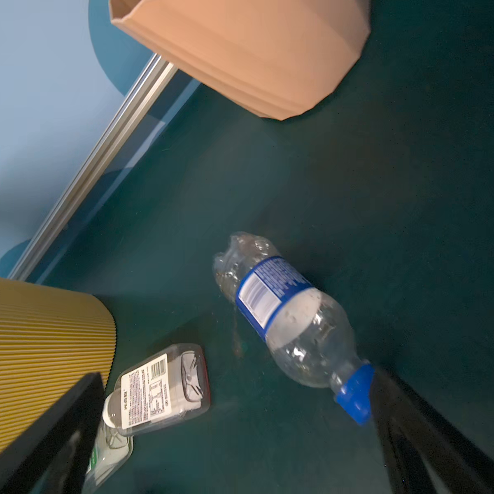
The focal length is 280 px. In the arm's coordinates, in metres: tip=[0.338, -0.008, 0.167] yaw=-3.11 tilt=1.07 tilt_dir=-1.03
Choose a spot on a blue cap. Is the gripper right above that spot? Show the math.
Blue cap: pixel (352, 397)
Going straight down, the gripper lands at: (346, 369)
Gap right in the image ~ 0.002 m
Gap up in the image ~ -0.013 m
Image right, in the arm's axes = (cos(yaw), sin(yaw)) = (cos(-3.11), sin(-3.11)) = (-1.000, -0.032)
Image up, in the arm's axes = (-sin(yaw), cos(yaw)) = (0.032, -1.000)
Move = gap right * image right + gap up * image up = 0.002 * (-1.000, -0.032) + (-0.013) * (0.032, -1.000) = (-0.002, 0.013) m
Target = tip + move = (0.338, -0.008) + (-0.002, 0.013) = (0.336, 0.005) m
Length of the move = sqrt((-0.002)**2 + 0.013**2) = 0.013 m
Lined up (within 0.02 m)? 0.013 < 0.02, so yes
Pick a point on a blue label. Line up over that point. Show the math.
Blue label: pixel (272, 282)
Going straight down, the gripper lands at: (346, 369)
Gap right in the image ~ -0.041 m
Gap up in the image ~ 0.056 m
Image right, in the arm's axes = (cos(yaw), sin(yaw)) = (cos(-3.11), sin(-3.11)) = (-1.000, -0.032)
Image up, in the arm's axes = (-sin(yaw), cos(yaw)) = (0.032, -1.000)
Move = gap right * image right + gap up * image up = -0.041 * (-1.000, -0.032) + 0.056 * (0.032, -1.000) = (0.043, -0.055) m
Target = tip + move = (0.338, -0.008) + (0.043, -0.055) = (0.381, -0.063) m
Length of the move = sqrt(0.043**2 + (-0.055)**2) = 0.070 m
Already lined up (within 0.02 m)? 0.070 >= 0.02, so no
